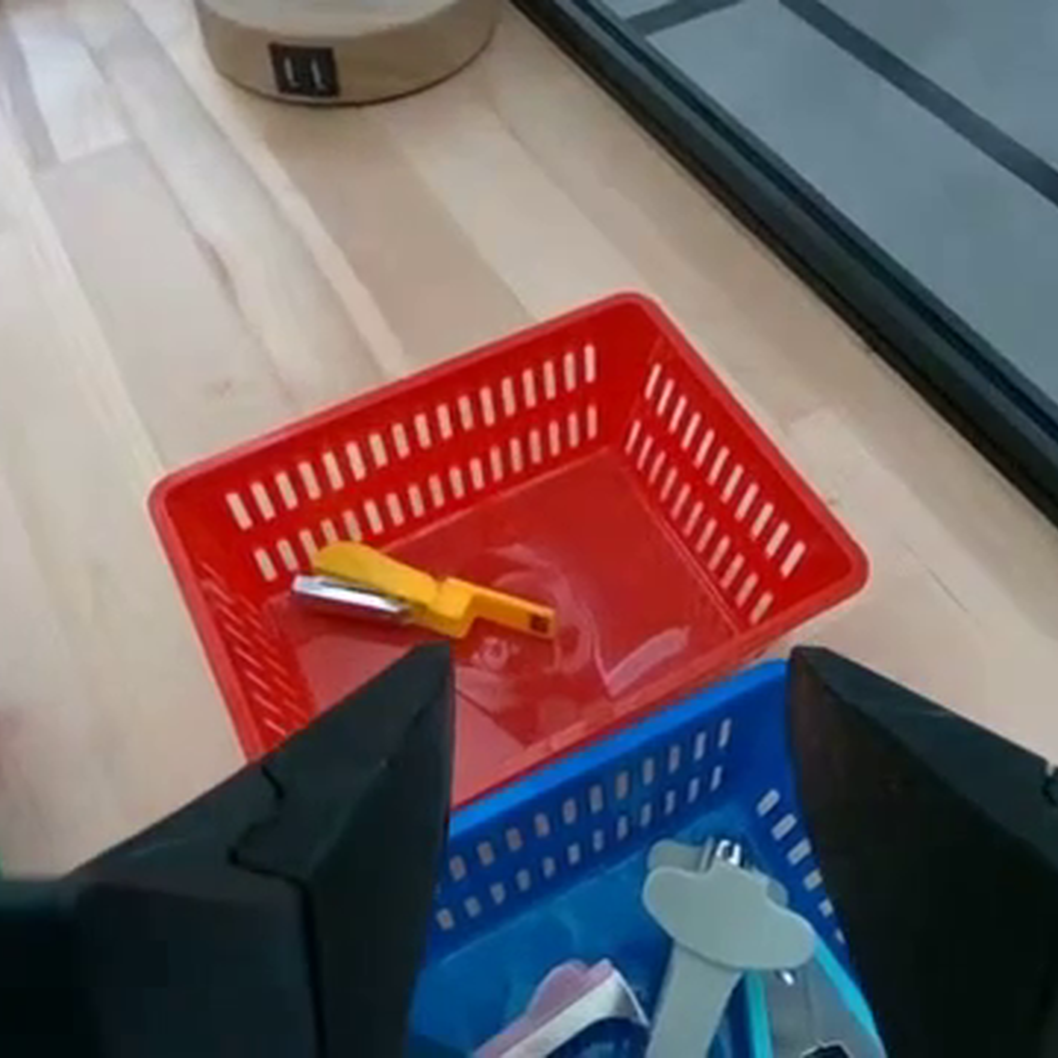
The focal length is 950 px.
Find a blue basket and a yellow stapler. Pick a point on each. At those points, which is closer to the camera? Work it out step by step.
Blue basket: at (683, 777), depth ≈ 24.2 cm
Yellow stapler: at (362, 586), depth ≈ 28.0 cm
Depths: 24.2 < 28.0
Closer: blue basket
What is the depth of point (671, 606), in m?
0.292
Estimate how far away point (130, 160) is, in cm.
40.7
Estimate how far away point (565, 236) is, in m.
0.383
